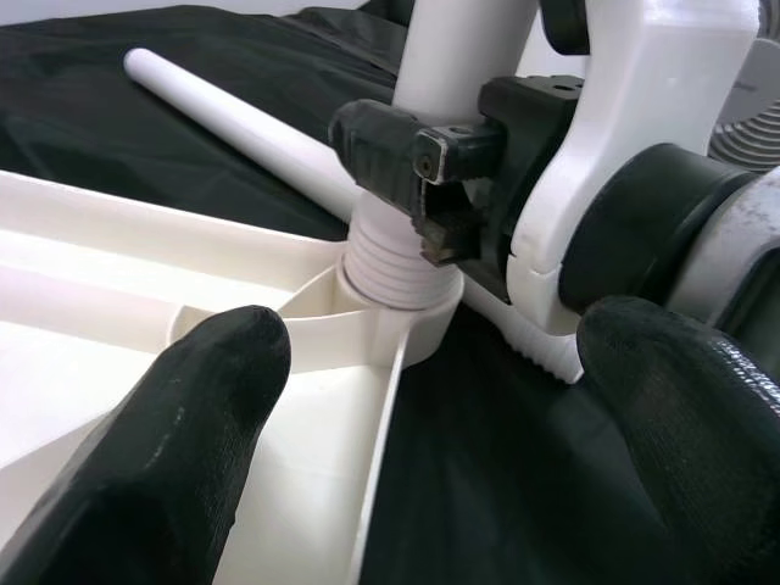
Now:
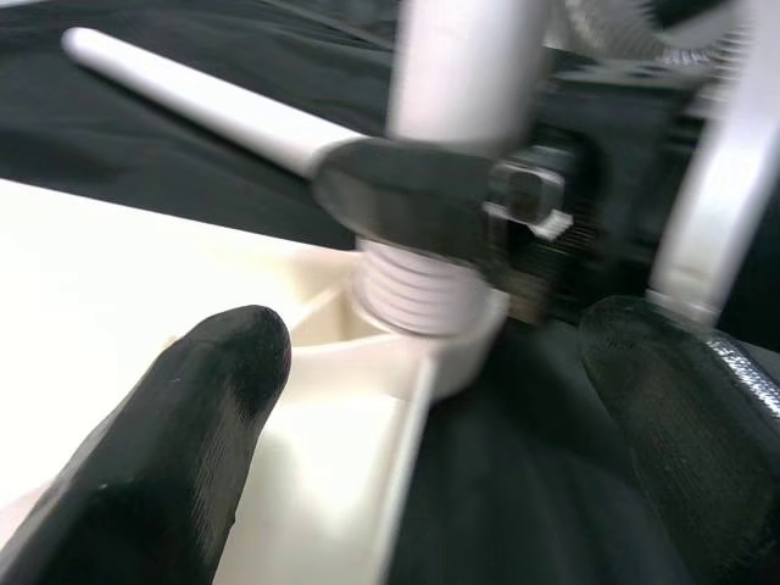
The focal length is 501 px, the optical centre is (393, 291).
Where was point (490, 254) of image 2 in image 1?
moved
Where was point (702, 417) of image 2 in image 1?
on the gripper
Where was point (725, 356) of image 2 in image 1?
on the gripper
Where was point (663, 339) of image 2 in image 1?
on the gripper
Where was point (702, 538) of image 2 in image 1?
on the gripper
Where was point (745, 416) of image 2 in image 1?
on the gripper
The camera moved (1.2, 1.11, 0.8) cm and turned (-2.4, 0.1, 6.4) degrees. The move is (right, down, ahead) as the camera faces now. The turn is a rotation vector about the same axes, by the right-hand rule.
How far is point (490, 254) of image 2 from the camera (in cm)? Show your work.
Match in image 1: it moved, so can't triangulate
Depth by eye ≈ 9.5 cm
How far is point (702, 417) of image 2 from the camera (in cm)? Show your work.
Match in image 1: it moves with the camera, so can't triangulate
Depth by eye ≈ 6.7 cm
